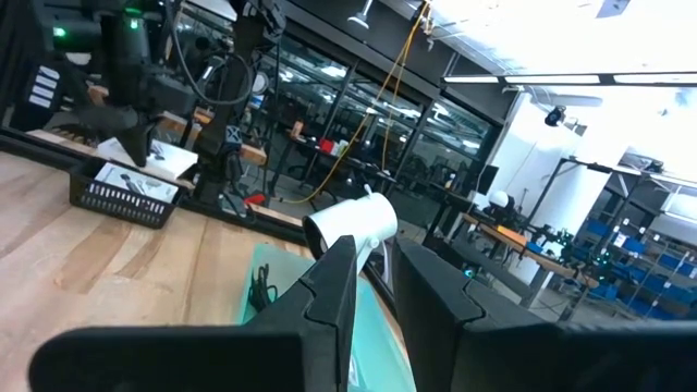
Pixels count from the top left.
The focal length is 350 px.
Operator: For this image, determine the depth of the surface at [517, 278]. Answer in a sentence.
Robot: The surface at [517, 278] sits about 3.15 metres away.
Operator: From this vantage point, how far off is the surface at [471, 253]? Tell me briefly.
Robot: Roughly 3.43 metres from the viewpoint.
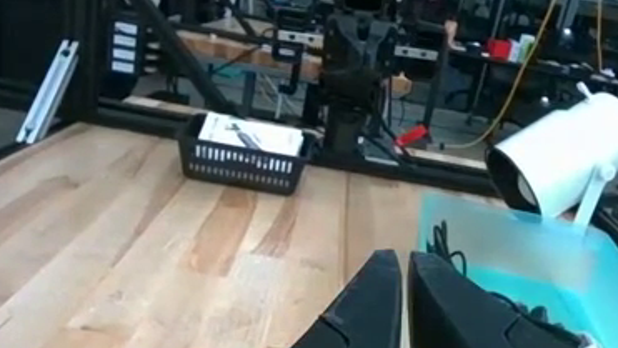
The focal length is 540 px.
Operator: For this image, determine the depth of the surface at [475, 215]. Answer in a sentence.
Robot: The surface at [475, 215] sits about 0.53 metres away.
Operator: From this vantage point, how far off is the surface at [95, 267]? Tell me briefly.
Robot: Roughly 0.44 metres from the viewpoint.
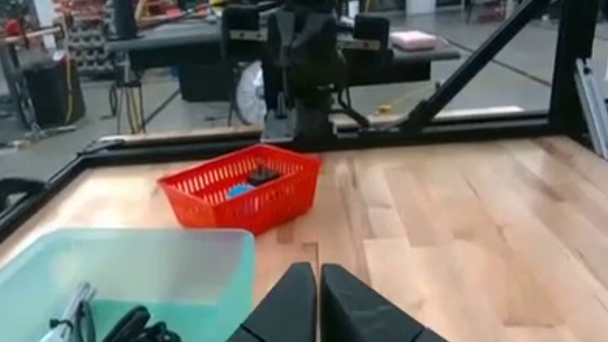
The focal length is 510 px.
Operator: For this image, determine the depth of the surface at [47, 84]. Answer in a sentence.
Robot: The surface at [47, 84] sits about 3.34 metres away.
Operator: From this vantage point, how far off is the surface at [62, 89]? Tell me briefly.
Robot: Roughly 3.39 metres from the viewpoint.
